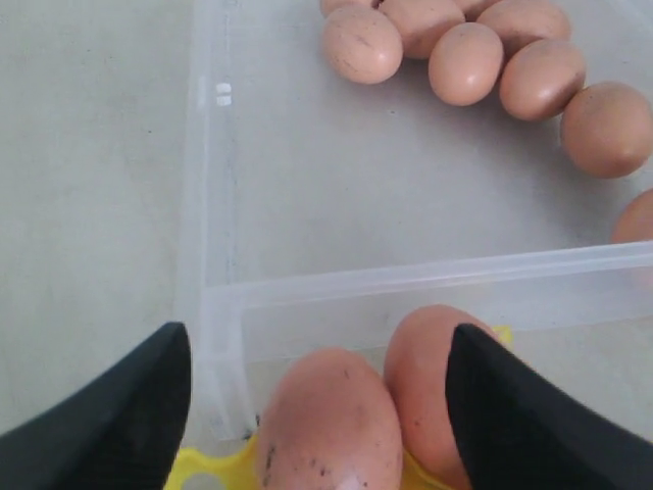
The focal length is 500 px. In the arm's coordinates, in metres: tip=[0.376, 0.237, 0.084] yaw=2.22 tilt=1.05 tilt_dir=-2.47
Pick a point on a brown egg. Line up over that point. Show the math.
Brown egg: pixel (606, 127)
Spot straight below the gripper: (324, 391)
Gap right in the image: about 0.133 m
Gap up in the image: about 0.136 m
Image right, in the arm's axes = (cos(yaw), sin(yaw)) = (cos(2.22), sin(2.22)) = (-0.605, 0.797)
Image up, in the arm's axes = (-sin(yaw), cos(yaw)) = (-0.797, -0.605)
Move = gap right * image right + gap up * image up = 0.133 * (-0.605, 0.797) + 0.136 * (-0.797, -0.605) = (-0.189, 0.024) m
Target = tip + move = (0.376, 0.237) + (-0.189, 0.024) = (0.187, 0.261) m
Distance to move = sqrt((-0.189)^2 + 0.024^2) = 0.191 m
Lined up before moving (within 0.02 m)? 0.191 >= 0.02, so no
